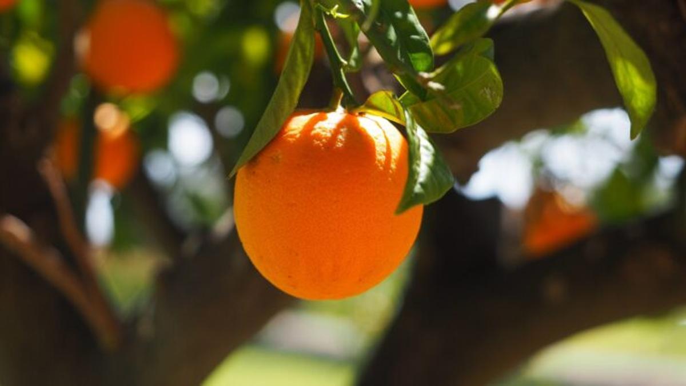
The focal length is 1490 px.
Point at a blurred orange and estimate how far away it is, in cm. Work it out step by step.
Pixel: (105, 155)
Opposite edges: (55, 143), (138, 162)
Size in the image = √((138 − 55)² + (162 − 143)²) = 85 px
Real size ≈ 7.4 cm
Depth = focal length × real size ÷ size in the image = 1490 × 7.4 ÷ 85 = 129.7 cm
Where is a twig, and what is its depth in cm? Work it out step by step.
Pixel: (76, 243)
Opposite edges: (44, 159), (115, 342)
Size in the image = √((115 − 44)² + (342 − 159)²) = 196 px
Real size ≈ 15.1 cm
Depth = focal length × real size ÷ size in the image = 1490 × 15.1 ÷ 196 = 114.8 cm
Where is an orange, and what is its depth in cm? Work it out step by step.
Pixel: (326, 205)
Opposite edges: (289, 293), (365, 116)
Size in the image = √((365 − 289)² + (293 − 116)²) = 193 px
Real size ≈ 7.8 cm
Depth = focal length × real size ÷ size in the image = 1490 × 7.8 ÷ 193 = 60.2 cm
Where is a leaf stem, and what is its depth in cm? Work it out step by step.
Pixel: (335, 61)
Opposite edges: (316, 5), (350, 106)
Size in the image = √((350 − 316)² + (106 − 5)²) = 107 px
Real size ≈ 4.5 cm
Depth = focal length × real size ÷ size in the image = 1490 × 4.5 ÷ 107 = 62.7 cm
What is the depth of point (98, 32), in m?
1.19
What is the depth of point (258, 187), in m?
0.61
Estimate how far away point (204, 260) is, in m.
1.12
